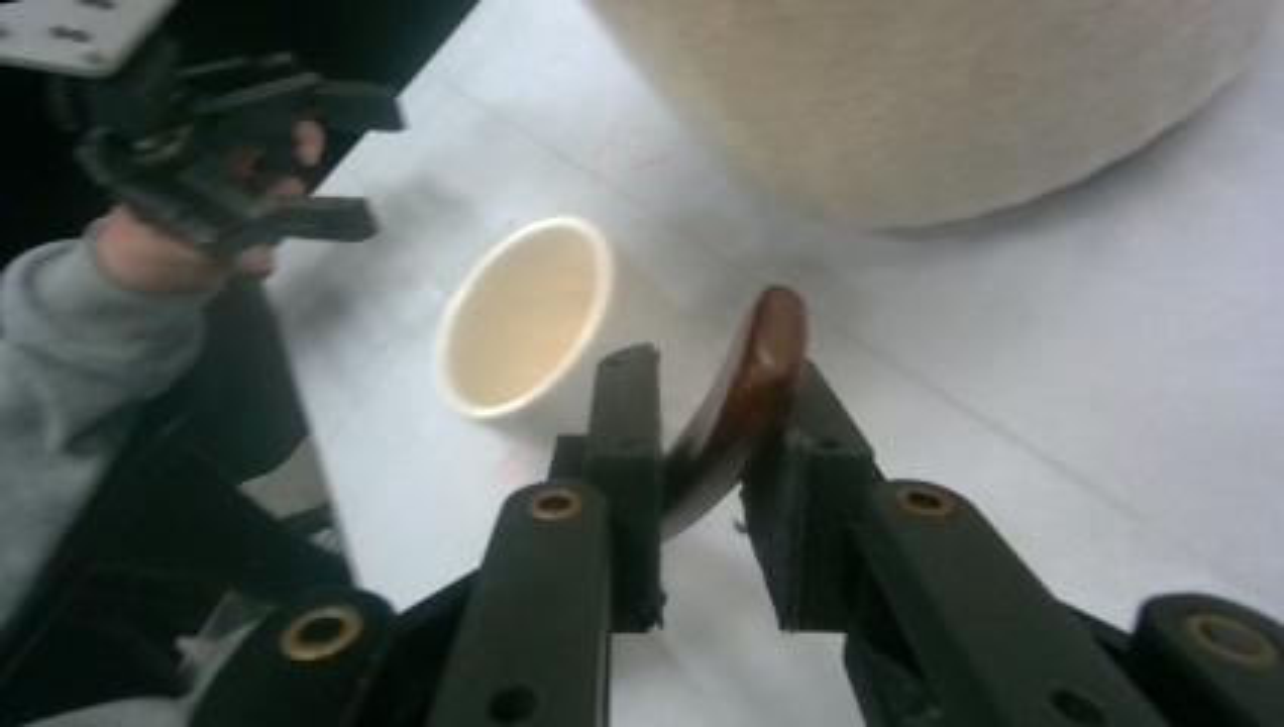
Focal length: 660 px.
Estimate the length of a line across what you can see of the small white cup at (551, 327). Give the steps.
Physical size ≈ 5.9 cm
Edge pixels: (458, 412), (624, 262)
Size in pixels = √((624 - 458)² + (412 - 262)²) = 224 px
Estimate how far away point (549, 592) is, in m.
0.058
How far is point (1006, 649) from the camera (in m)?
0.051
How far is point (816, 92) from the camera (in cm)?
14.1
